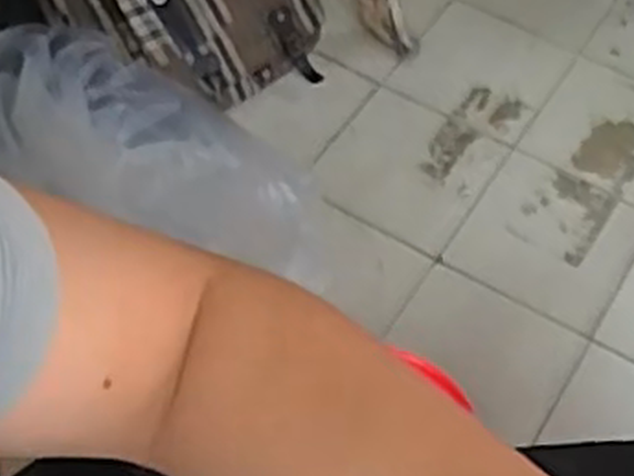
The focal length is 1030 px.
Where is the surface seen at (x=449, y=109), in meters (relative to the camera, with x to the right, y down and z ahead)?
(0.170, -0.163, 1.282)

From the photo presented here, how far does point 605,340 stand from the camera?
111.5 centimetres

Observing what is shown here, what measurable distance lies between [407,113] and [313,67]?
130mm

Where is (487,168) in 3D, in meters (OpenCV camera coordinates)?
(0.211, -0.086, 1.239)

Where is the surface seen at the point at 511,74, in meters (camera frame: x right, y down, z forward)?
(0.257, -0.214, 1.316)

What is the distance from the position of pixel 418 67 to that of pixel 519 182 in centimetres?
21.1

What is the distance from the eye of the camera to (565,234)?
117.7 centimetres

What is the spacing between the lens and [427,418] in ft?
1.069

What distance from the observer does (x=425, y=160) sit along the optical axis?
1.242 meters

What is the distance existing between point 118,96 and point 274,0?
0.871 feet

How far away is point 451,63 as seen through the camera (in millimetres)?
1320

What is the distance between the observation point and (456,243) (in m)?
1.175

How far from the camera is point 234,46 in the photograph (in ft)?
4.007

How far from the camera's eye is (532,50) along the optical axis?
4.427 ft

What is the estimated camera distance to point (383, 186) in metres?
1.218
